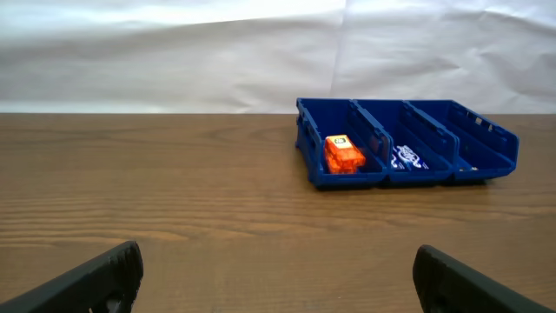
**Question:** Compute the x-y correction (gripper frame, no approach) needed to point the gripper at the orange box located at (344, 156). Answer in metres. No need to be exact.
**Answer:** Right by 0.08 metres / down by 0.10 metres.

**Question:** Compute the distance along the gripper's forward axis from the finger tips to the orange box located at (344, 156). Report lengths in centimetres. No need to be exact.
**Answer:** Approx. 29 centimetres.

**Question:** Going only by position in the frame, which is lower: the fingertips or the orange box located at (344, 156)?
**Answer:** The fingertips.

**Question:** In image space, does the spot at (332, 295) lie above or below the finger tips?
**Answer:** Below.

